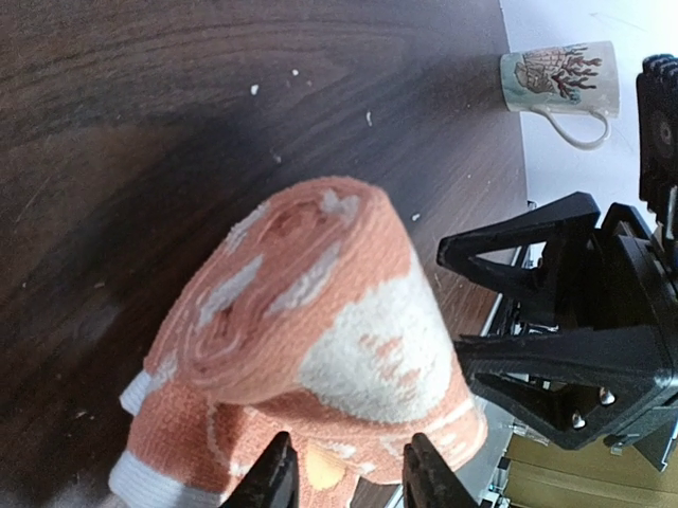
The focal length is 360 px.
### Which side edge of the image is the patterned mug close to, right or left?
Right.

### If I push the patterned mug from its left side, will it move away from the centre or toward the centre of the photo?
Away from the centre.

